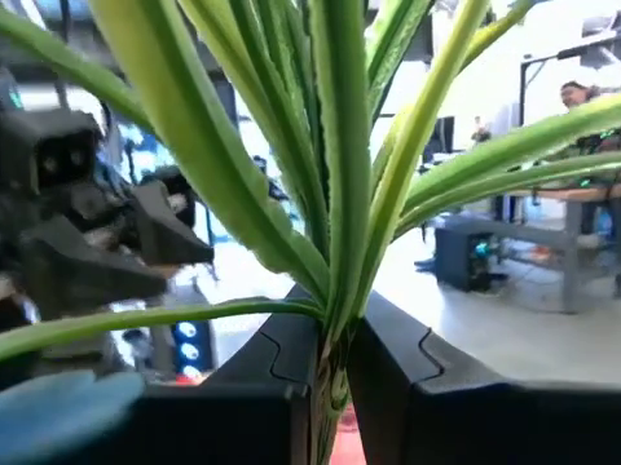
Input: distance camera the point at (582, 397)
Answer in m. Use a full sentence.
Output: The depth of the point at (582, 397) is 0.04 m.
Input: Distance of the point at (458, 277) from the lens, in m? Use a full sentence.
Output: In camera coordinates, the point at (458, 277) has a depth of 3.46 m.
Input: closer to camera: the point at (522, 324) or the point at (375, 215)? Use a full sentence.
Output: Of the point at (522, 324) and the point at (375, 215), the lower depth value goes to the point at (375, 215).
